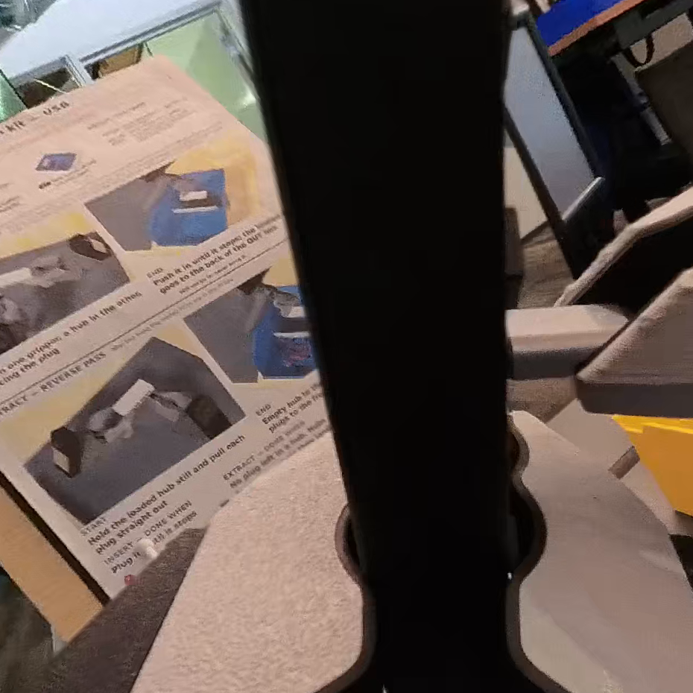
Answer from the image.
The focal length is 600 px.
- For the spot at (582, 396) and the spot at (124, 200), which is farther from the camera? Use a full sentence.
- Between the spot at (582, 396) and the spot at (124, 200), the one lying at greater depth is the spot at (124, 200).
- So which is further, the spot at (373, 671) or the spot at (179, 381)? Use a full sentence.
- Of the spot at (373, 671) and the spot at (179, 381), the camera is farther from the spot at (179, 381).
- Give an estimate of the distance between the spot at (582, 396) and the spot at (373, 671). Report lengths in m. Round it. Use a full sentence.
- The estimated distance from the spot at (373, 671) to the spot at (582, 396) is 0.05 m.
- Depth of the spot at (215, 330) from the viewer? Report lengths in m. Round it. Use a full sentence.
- The distance from the camera to the spot at (215, 330) is 0.45 m.
